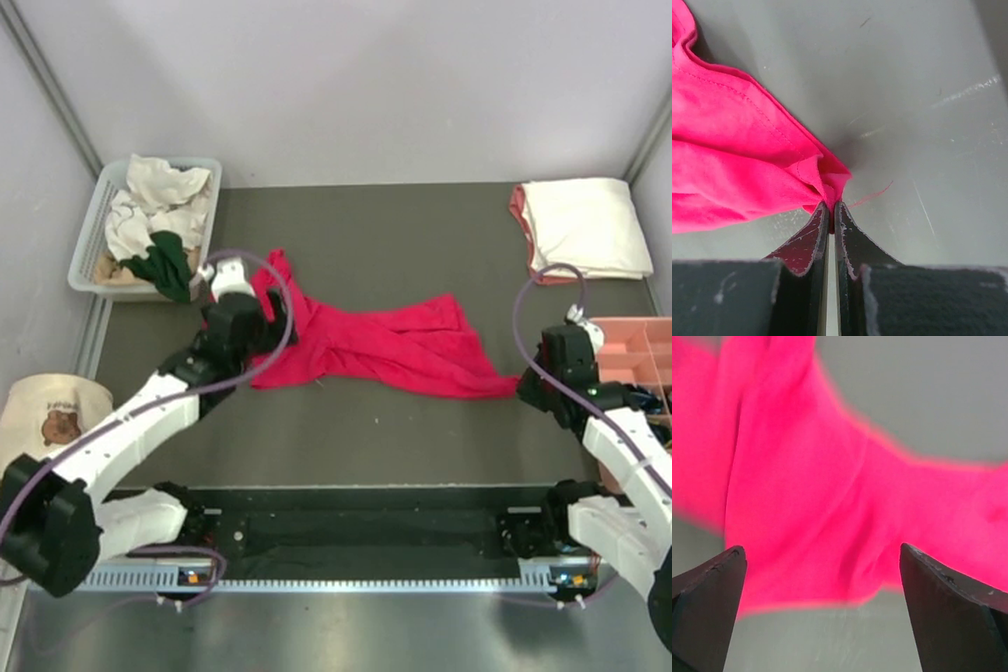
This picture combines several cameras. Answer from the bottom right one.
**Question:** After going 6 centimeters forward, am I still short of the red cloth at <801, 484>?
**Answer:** yes

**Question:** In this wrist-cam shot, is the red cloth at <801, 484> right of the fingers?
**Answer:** no

